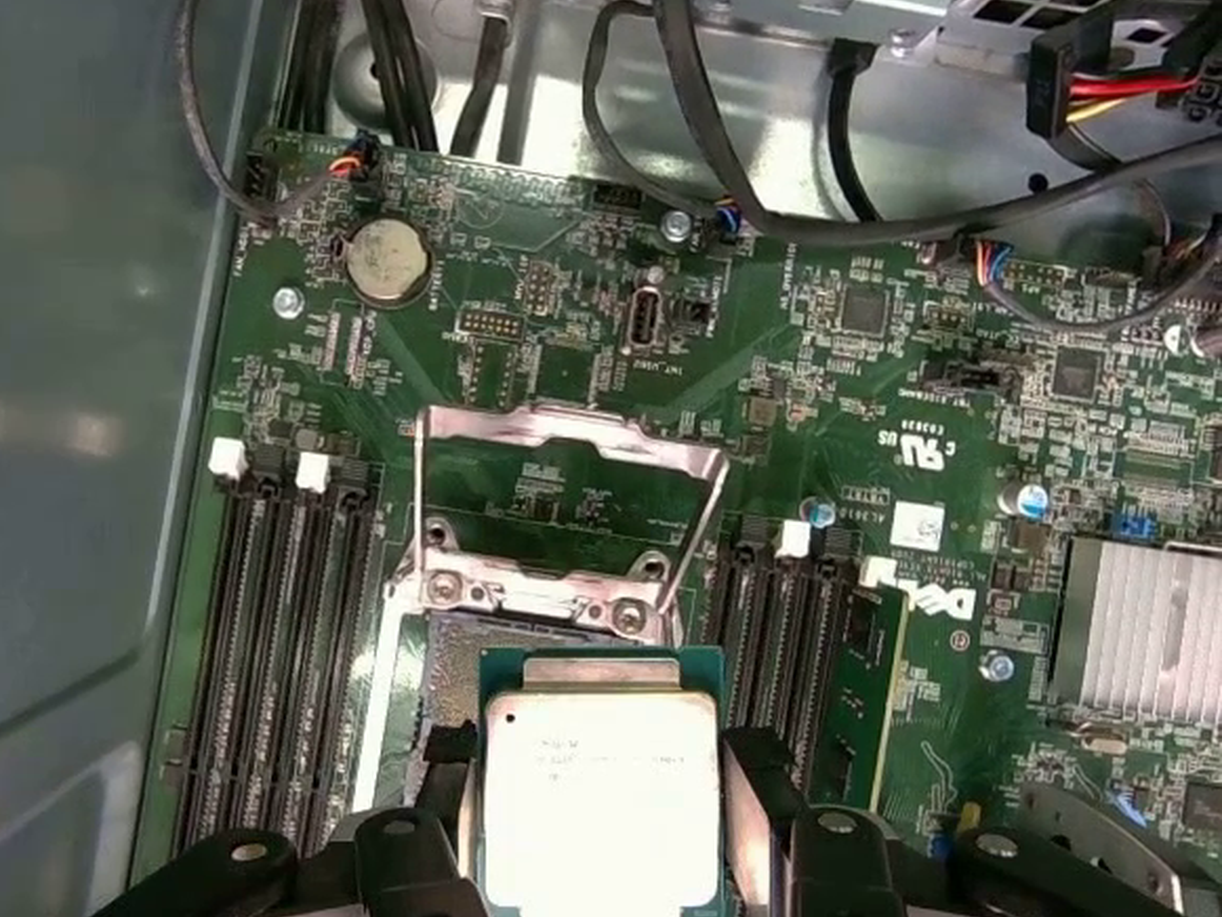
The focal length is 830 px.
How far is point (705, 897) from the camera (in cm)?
14.7
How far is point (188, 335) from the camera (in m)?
0.200
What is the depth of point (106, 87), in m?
0.147
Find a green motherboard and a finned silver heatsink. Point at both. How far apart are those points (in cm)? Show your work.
Green motherboard: pixel (888, 419), depth ≈ 21.4 cm
Finned silver heatsink: pixel (1141, 640), depth ≈ 20.4 cm
Offset in the image plane ≈ 8.1 cm
Depth offset = 21.4 - 20.4 = 1.0 cm
Straight-line distance = √(offset in the image plane² + depth offset²) = √(8.1² + 1.0²) = 8.2 cm
